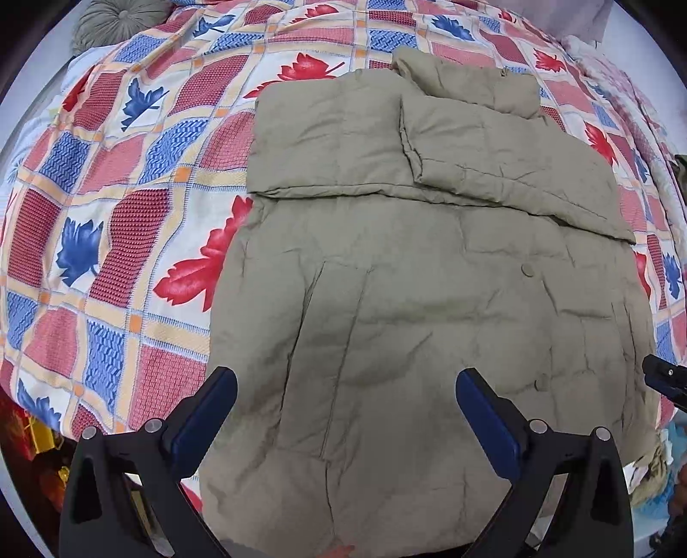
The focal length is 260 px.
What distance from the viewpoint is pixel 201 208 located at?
24.3 cm

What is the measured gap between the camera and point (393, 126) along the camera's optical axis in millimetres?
230

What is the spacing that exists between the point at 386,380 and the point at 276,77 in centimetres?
42.6

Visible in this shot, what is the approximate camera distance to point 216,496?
0.14m

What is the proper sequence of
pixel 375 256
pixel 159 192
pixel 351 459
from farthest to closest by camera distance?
1. pixel 159 192
2. pixel 375 256
3. pixel 351 459

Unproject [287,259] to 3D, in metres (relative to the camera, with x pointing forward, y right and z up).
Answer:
(0.204, -0.045, 0.027)

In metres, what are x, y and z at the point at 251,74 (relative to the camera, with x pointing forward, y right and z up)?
(0.284, -0.145, 0.337)

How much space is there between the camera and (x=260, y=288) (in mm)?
196

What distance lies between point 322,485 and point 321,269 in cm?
16.5

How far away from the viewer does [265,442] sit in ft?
0.56

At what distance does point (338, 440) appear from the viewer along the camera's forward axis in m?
0.17

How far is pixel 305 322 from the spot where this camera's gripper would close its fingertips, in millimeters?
66

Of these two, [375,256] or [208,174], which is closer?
[375,256]

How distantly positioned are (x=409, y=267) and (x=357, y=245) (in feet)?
0.14

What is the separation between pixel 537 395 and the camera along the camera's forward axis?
17.0cm

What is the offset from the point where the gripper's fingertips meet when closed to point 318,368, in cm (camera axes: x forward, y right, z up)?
(5.3, -1.9, -1.8)

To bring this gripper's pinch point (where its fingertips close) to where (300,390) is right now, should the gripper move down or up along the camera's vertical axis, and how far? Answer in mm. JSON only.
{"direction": "down", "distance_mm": 35}

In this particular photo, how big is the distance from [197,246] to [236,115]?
0.595 feet

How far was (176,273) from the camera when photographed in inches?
8.78

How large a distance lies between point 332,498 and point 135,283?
27.7cm

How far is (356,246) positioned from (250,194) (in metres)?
0.13

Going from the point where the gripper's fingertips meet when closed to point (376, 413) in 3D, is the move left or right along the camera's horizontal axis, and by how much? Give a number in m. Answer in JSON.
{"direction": "right", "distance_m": 0.022}

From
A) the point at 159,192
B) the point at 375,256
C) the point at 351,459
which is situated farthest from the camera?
the point at 159,192

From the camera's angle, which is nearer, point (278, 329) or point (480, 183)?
point (278, 329)

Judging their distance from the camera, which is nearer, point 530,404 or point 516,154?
point 530,404

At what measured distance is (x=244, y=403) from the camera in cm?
17.6

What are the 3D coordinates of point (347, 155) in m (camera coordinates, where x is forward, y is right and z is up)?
(0.220, 0.001, 0.128)
